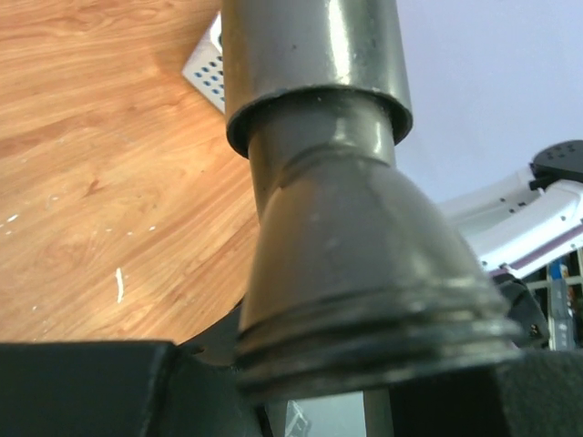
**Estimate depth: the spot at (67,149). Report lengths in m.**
The spot at (67,149) sits about 0.403 meters away.

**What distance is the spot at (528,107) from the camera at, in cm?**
Around 68.2 centimeters.

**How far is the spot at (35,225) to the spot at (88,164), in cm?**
The distance is about 8.1 centimeters.

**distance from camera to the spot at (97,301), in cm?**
I'd estimate 38.8 centimeters.

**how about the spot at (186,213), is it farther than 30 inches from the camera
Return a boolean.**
false

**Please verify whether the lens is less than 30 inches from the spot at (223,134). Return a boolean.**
true

